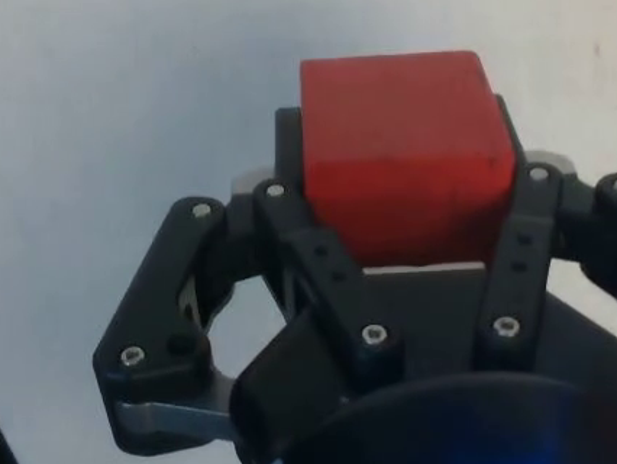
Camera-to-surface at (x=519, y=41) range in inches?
Approx. 14.0 inches
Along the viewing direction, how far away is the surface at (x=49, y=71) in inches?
Approx. 14.8 inches
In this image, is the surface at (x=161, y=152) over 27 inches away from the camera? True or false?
False
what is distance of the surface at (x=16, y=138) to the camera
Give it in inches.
Approx. 15.6 inches
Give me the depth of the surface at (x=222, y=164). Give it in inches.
Approx. 15.7 inches
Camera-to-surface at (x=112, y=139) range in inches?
Approx. 15.5 inches
